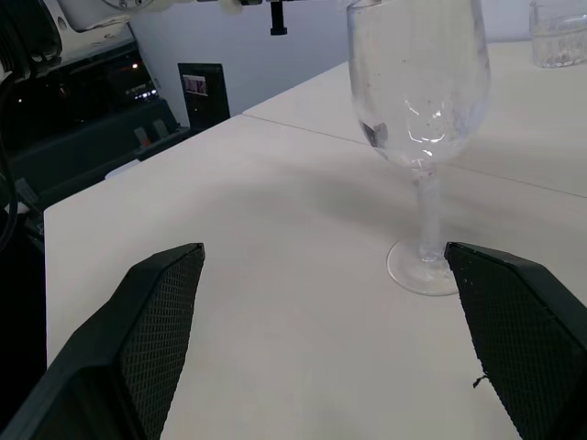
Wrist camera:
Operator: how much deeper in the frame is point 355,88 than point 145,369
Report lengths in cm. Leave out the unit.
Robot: 12.3
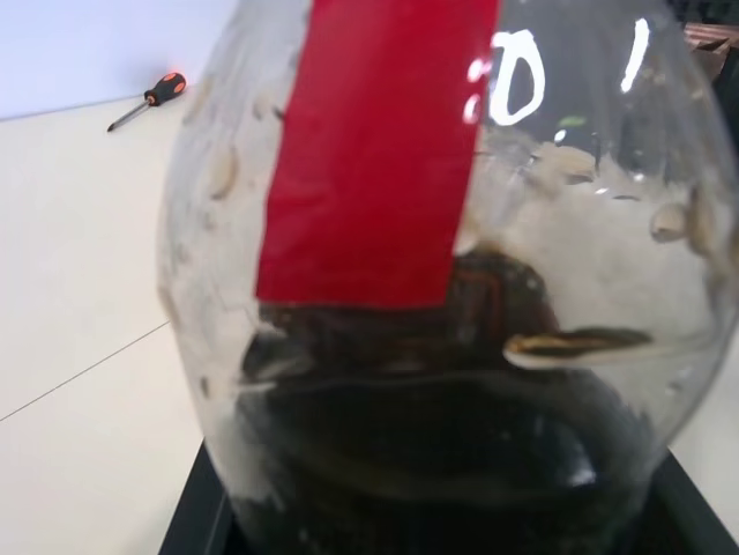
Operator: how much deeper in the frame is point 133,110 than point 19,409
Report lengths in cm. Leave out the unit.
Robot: 34.4
